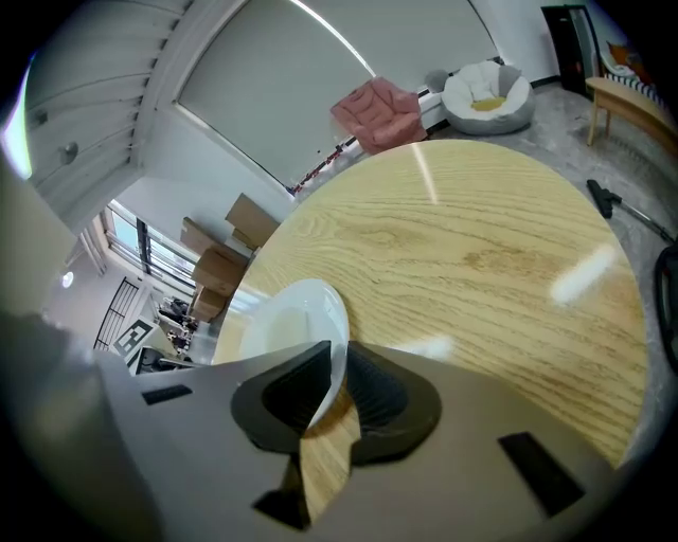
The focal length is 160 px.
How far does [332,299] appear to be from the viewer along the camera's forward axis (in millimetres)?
134

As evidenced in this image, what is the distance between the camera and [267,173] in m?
1.872

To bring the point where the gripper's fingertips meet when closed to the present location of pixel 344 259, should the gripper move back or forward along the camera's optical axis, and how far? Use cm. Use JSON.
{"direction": "forward", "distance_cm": 5.4}

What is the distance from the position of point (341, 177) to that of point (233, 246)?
2785mm

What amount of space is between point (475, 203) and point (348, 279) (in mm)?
121

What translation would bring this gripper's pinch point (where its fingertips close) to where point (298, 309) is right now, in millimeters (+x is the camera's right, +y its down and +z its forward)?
(-33, -11, 43)

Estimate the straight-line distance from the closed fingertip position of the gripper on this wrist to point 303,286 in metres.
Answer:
0.064

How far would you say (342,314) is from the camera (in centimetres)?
12.4

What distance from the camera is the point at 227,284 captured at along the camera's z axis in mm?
2266

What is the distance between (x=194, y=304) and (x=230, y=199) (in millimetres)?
2004

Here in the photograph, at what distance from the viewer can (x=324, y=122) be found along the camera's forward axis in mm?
1414

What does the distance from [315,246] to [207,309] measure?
324.2 cm

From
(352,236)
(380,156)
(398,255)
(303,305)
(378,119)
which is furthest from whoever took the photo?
(378,119)

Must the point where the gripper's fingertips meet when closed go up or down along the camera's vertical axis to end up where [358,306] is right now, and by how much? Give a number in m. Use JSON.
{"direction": "up", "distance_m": 0.022}

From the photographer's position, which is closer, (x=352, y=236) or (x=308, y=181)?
(x=352, y=236)

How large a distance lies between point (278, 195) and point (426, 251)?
2.263 meters

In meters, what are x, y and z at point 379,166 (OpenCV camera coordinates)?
(0.064, -0.157, 0.225)

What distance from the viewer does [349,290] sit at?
13.4 centimetres

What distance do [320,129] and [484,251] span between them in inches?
82.69

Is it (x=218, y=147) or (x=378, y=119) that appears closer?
(x=378, y=119)

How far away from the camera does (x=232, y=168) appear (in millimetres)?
1615

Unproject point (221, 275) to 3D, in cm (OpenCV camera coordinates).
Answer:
(-187.1, 14.9, 222.3)

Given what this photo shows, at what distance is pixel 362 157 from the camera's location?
1582mm

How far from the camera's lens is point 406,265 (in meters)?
0.112

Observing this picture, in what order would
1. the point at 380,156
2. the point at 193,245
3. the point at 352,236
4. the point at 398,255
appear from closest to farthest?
the point at 398,255 → the point at 352,236 → the point at 380,156 → the point at 193,245

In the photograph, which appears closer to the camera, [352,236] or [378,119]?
[352,236]

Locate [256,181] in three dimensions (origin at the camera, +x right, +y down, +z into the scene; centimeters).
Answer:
(-106.0, -109.4, 179.0)
